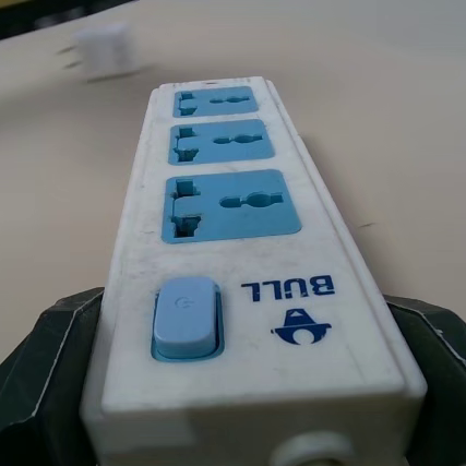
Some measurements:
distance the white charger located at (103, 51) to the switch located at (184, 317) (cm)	32.4
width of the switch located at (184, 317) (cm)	1.2
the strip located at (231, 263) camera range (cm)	8.8
